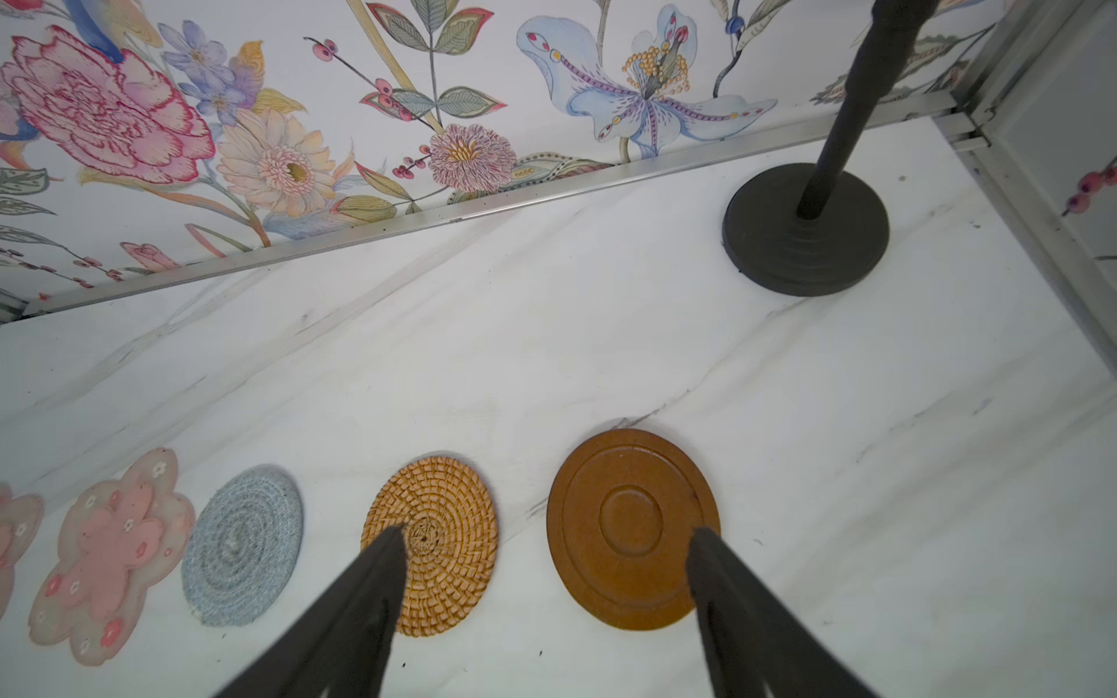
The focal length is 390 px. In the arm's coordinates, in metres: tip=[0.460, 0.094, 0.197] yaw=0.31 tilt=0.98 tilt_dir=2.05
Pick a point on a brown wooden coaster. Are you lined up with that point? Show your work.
Brown wooden coaster: at (630, 502)
Going straight down, the gripper lands at: (611, 559)
Gap right in the picture ≈ 0.015 m
Gap up in the picture ≈ 0.031 m
Picture right, in the arm's axes = (cos(yaw), sin(yaw)) = (cos(0.31), sin(0.31)) = (0.952, 0.305)
Picture up, in the arm's axes = (-sin(yaw), cos(yaw)) = (-0.305, 0.952)
Move = gap right × picture right + gap up × picture up = 0.015 × (0.952, 0.305) + 0.031 × (-0.305, 0.952) = (0.005, 0.034) m
Target = tip + move = (0.460, 0.094) + (0.005, 0.034) = (0.465, 0.128) m
Distance to move = √(0.005² + 0.034²) = 0.034 m
Lined up (within 0.02 m)? 0.034 ≥ 0.02, so no
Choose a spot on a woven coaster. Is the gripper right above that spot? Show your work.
Woven coaster: at (242, 551)
Going straight down, the gripper lands at: (611, 559)
Gap right in the picture ≈ -0.287 m
Gap up in the picture ≈ 0.002 m
Picture right, in the arm's axes = (cos(yaw), sin(yaw)) = (cos(0.31), sin(0.31)) = (0.952, 0.305)
Picture up, in the arm's axes = (-sin(yaw), cos(yaw)) = (-0.305, 0.952)
Move = gap right × picture right + gap up × picture up = -0.287 × (0.952, 0.305) + 0.002 × (-0.305, 0.952) = (-0.274, -0.086) m
Target = tip + move = (0.460, 0.094) + (-0.274, -0.086) = (0.186, 0.008) m
Distance to move = √((-0.274)² + (-0.086)²) = 0.287 m
Lined up (within 0.02 m)? 0.287 ≥ 0.02, so no
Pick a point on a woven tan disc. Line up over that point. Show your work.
Woven tan disc: at (432, 500)
Going straight down, the gripper lands at: (611, 559)
Gap right in the picture ≈ -0.128 m
Gap up in the picture ≈ 0.035 m
Picture right, in the arm's axes = (cos(yaw), sin(yaw)) = (cos(0.31), sin(0.31)) = (0.952, 0.305)
Picture up, in the arm's axes = (-sin(yaw), cos(yaw)) = (-0.305, 0.952)
Move = gap right × picture right + gap up × picture up = -0.128 × (0.952, 0.305) + 0.035 × (-0.305, 0.952) = (-0.133, -0.006) m
Target = tip + move = (0.460, 0.094) + (-0.133, -0.006) = (0.327, 0.088) m
Distance to move = √((-0.133)² + (-0.006)²) = 0.133 m
Lined up before moving (within 0.02 m)? 0.133 ≥ 0.02, so no
